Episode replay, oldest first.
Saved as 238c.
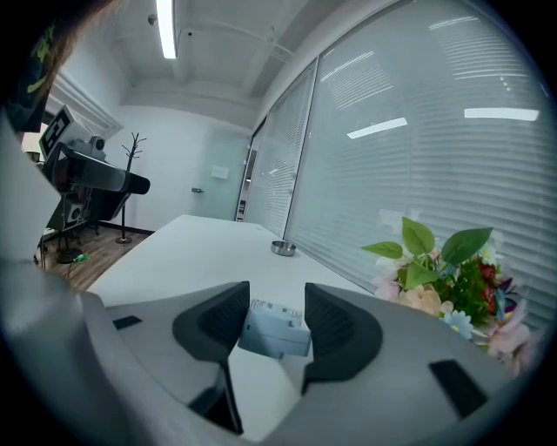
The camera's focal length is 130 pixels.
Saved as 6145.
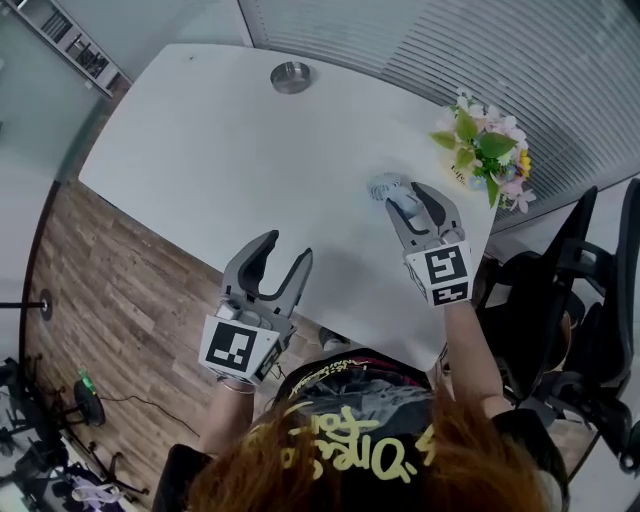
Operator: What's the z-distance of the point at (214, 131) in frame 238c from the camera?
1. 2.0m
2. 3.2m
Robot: 1
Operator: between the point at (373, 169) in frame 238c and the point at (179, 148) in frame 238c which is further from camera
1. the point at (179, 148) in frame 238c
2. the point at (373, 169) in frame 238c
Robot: 1
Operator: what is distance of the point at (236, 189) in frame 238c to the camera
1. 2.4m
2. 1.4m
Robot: 1
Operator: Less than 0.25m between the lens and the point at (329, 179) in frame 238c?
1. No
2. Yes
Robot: 1
